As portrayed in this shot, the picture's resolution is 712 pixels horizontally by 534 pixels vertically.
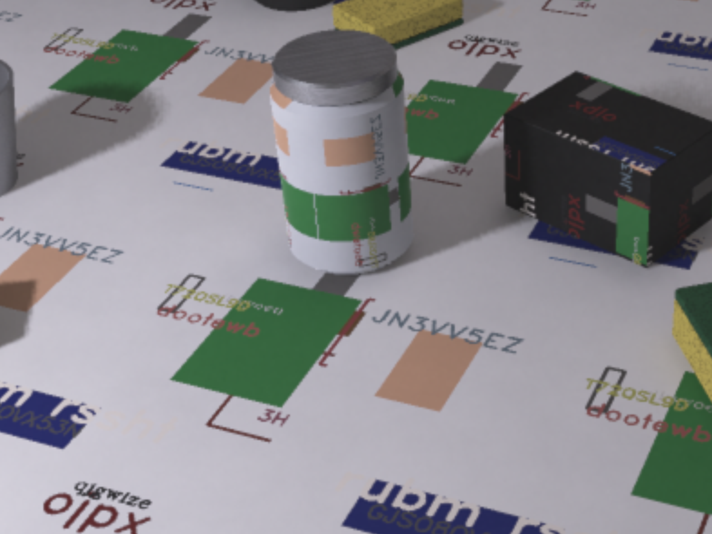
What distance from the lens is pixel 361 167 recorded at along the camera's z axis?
0.91 meters

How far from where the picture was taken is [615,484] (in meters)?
0.78

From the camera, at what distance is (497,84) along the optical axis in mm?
1155

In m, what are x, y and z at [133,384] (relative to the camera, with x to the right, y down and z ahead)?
(-0.130, 0.069, 0.886)

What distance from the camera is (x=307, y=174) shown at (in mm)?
918

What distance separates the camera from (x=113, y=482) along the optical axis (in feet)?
2.68

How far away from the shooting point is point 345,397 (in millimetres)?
861

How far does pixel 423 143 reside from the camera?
1.09 metres

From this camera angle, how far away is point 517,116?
0.97m

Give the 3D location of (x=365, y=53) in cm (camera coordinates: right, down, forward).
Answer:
(0.6, -13.0, 91.1)

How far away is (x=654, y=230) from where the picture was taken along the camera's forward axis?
3.051ft
